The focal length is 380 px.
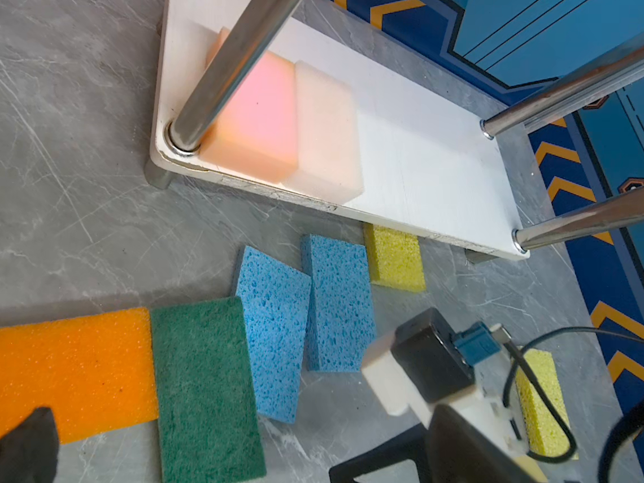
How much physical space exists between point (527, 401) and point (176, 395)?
1.544ft

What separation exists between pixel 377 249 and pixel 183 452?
27.7cm

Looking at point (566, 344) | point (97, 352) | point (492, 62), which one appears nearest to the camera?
point (97, 352)

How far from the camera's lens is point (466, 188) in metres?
0.509

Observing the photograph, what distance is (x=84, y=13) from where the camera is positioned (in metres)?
0.302

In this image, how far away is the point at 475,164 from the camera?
54.8cm

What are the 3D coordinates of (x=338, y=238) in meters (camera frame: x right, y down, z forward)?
(0.014, -0.004, 0.435)

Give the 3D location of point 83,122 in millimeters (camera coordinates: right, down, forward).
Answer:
(-198, -92, 277)

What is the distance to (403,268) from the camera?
465mm

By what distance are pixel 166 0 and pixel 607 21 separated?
2.604ft

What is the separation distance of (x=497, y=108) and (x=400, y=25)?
0.942 feet

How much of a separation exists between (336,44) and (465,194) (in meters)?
0.229

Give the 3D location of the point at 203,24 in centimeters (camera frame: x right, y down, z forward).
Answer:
(-10.4, -17.8, 30.7)

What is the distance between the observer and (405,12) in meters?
0.667

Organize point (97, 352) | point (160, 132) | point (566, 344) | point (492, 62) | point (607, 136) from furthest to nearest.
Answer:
point (607, 136), point (492, 62), point (566, 344), point (160, 132), point (97, 352)

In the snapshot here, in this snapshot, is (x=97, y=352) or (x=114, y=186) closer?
(x=97, y=352)

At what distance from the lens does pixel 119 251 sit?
271 millimetres

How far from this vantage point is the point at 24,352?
0.658 ft

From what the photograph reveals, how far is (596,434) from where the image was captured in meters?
0.665

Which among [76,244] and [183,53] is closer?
[76,244]

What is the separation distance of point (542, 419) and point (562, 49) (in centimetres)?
63.1

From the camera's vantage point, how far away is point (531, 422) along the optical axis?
1.802 feet

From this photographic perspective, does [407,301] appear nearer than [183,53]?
No
